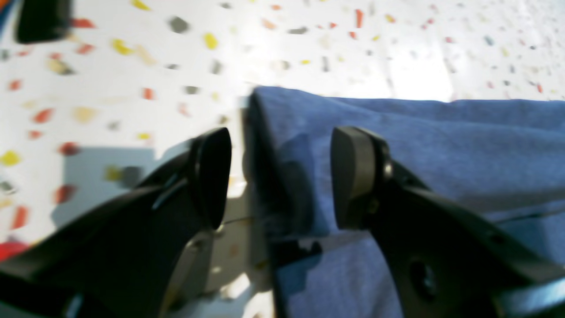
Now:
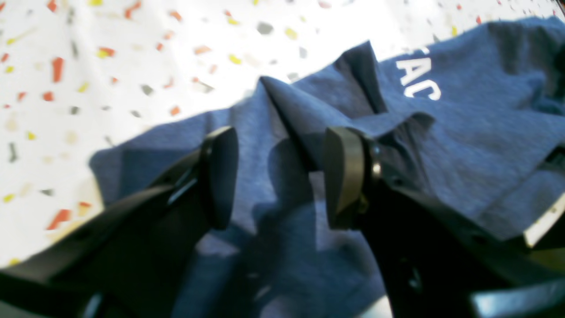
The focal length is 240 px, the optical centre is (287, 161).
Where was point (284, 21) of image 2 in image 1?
[499, 45]
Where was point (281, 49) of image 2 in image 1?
[497, 63]
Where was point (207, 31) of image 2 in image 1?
[452, 33]
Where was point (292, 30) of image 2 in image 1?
[504, 53]
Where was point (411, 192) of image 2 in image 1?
on the gripper
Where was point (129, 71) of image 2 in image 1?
[407, 42]
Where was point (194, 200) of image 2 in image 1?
on the gripper
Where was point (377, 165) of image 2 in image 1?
on the gripper
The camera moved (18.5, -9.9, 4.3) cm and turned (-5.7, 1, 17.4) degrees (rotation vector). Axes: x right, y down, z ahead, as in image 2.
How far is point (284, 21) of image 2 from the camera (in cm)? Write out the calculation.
Match in image 1: (499, 45)
Lens distortion: small
Corrected for the turn = (499, 45) rotated by (5.7, -1, -17.4) degrees = (456, -46)
Shift in x = 456 - 284 = 172 px
Pixels from centre = 456 - 287 = 169 px
Depth = (focal length * move right - pixels from centre * move ahead) / shift = (240 * 18.5 - 169 * 4.3) / 172 = (4440 - 726.7) / 172 = 3713.3 / 172 = 21.6 cm
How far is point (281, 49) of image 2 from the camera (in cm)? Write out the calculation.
Match in image 1: (497, 63)
Lens distortion: small
Corrected for the turn = (497, 63) rotated by (5.7, -1, -17.4) degrees = (458, -26)
Shift in x = 458 - 281 = 177 px
Pixels from centre = 458 - 287 = 171 px
Depth = (focal length * move right - pixels from centre * move ahead) / shift = (240 * 18.5 - 171 * 4.3) / 177 = (4440 - 735.3) / 177 = 3704.7 / 177 = 20.9 cm
